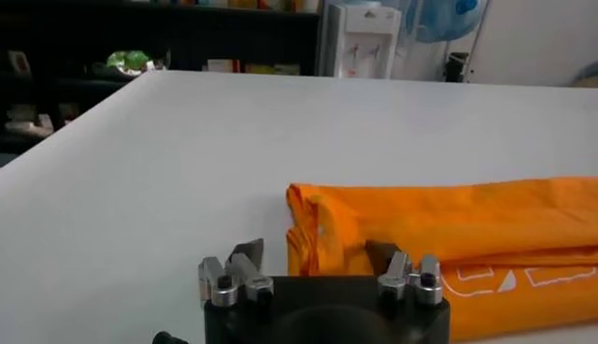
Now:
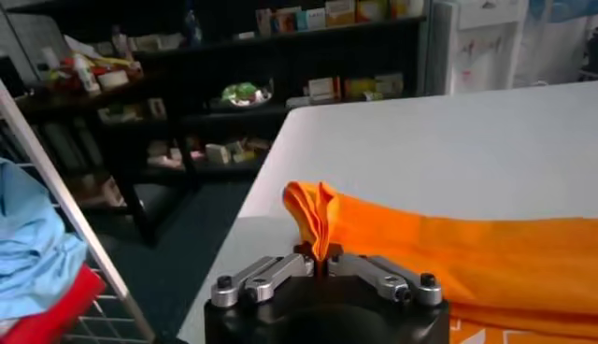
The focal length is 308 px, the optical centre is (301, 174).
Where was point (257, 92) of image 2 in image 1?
[149, 62]
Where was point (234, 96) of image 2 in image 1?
[122, 64]
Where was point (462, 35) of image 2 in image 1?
[349, 37]
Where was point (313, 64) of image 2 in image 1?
[214, 44]
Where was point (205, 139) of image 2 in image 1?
[86, 109]
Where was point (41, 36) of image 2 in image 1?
out of view
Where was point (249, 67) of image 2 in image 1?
[144, 36]
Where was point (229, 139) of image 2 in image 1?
hidden
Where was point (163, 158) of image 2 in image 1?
[29, 124]
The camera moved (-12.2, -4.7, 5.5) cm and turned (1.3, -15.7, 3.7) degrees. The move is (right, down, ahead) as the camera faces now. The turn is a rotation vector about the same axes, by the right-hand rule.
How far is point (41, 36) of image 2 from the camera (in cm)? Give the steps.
In image 1: out of view, so can't triangulate
Depth by eye ≈ 197.0 cm
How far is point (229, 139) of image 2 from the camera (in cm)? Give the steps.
In image 1: hidden, so can't triangulate
Depth by eye ≈ 205.9 cm
